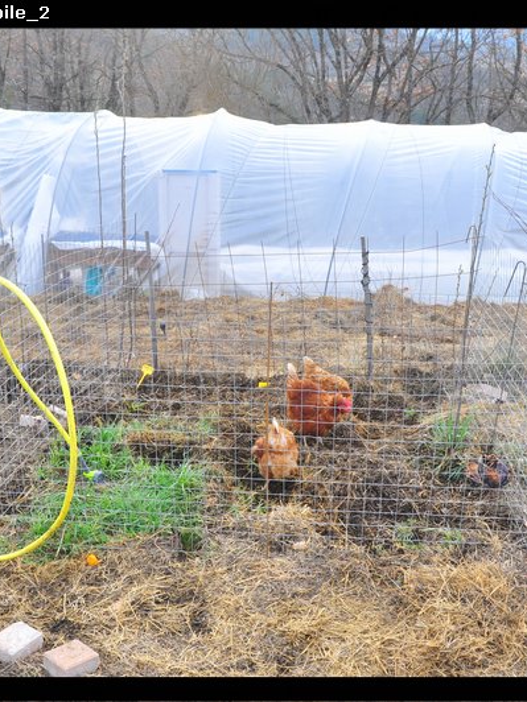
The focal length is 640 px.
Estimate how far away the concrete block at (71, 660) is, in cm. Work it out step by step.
Edge pixels: (42, 661), (101, 659)
Physical span ≈ 23.5 cm
Span in the image = sqrt((101 - 42)^2 + (661 - 659)^2) = 59 px
Distance = focal length * physical span / span in the image = 640 * 23.5 / 59 = 254.9 cm
